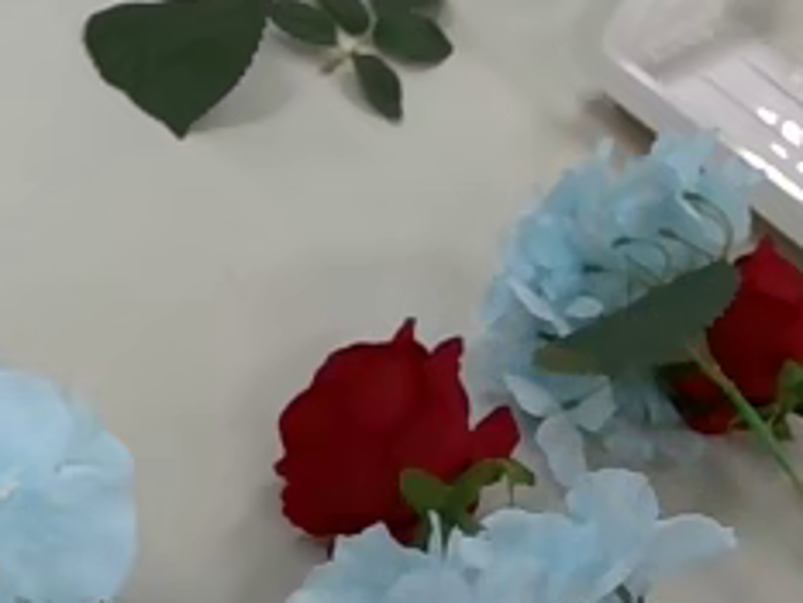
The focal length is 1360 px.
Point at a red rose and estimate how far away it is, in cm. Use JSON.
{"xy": [353, 435], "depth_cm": 45.6}
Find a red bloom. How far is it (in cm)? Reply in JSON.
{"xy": [770, 315], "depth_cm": 58.4}
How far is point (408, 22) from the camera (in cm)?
74.6
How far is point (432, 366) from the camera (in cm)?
46.7
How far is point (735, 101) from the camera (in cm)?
85.8
